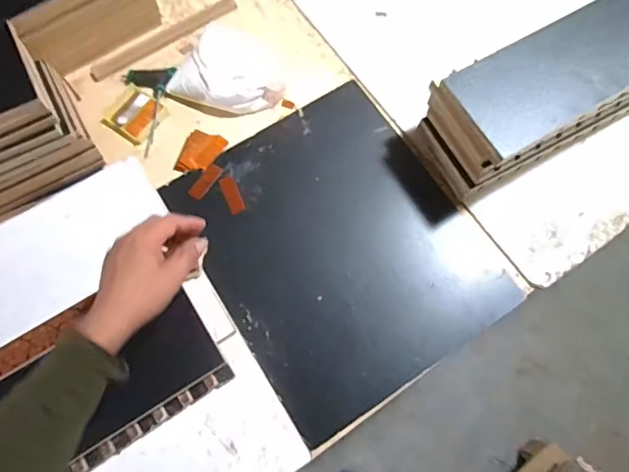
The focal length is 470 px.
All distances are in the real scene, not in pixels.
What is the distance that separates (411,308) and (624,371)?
1128mm

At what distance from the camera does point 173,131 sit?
639 millimetres

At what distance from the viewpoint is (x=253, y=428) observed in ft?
1.684

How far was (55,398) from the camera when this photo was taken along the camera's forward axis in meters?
0.368

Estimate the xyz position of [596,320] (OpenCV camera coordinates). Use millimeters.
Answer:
(846, 253, 1401)

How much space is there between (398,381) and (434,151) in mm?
291

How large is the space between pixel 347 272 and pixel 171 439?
0.275m

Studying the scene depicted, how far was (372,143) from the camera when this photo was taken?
0.628 metres

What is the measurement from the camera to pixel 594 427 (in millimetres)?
1303

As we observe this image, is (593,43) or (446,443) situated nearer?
(593,43)

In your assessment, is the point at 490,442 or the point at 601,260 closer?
the point at 490,442

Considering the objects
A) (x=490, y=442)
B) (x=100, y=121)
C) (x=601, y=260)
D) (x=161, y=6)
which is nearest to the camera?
(x=100, y=121)

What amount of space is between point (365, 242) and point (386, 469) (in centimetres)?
94.4

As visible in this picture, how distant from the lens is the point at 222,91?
2.027 ft

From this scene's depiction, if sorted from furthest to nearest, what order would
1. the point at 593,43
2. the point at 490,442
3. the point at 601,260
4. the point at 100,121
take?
the point at 601,260 → the point at 490,442 → the point at 100,121 → the point at 593,43

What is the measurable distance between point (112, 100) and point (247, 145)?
19.6cm

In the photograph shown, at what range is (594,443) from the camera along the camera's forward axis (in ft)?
4.208

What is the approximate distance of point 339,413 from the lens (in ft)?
1.762

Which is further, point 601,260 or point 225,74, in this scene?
point 601,260

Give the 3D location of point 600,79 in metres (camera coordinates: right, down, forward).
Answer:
(0.317, -0.174, 0.519)

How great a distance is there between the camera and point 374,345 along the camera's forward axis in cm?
56.3

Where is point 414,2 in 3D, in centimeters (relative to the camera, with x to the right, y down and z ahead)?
(14.8, -34.6, 69.0)

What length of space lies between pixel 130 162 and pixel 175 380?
285 millimetres
